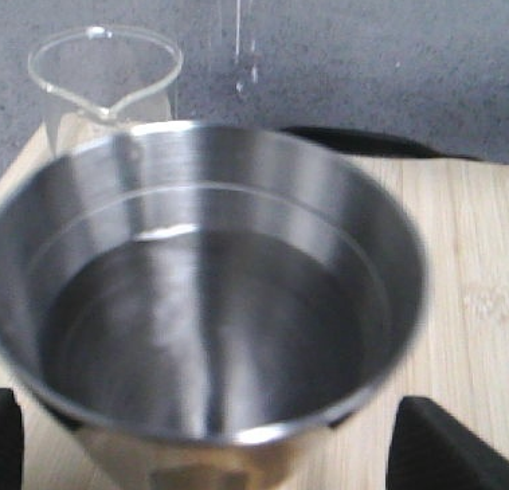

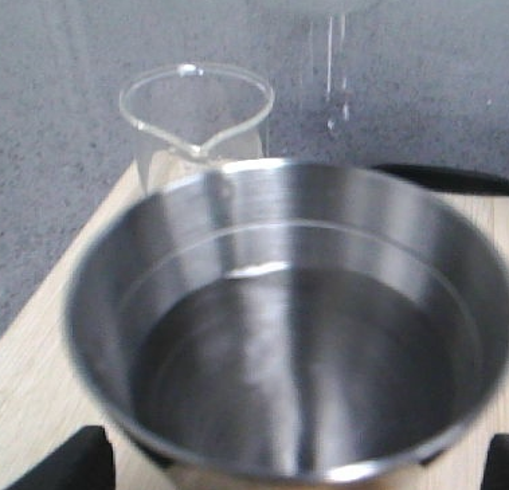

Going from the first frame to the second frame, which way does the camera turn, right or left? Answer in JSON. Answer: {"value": "left"}
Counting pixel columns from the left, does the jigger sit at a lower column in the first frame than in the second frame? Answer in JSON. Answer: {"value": "yes"}
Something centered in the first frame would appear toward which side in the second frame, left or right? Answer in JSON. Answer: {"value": "right"}
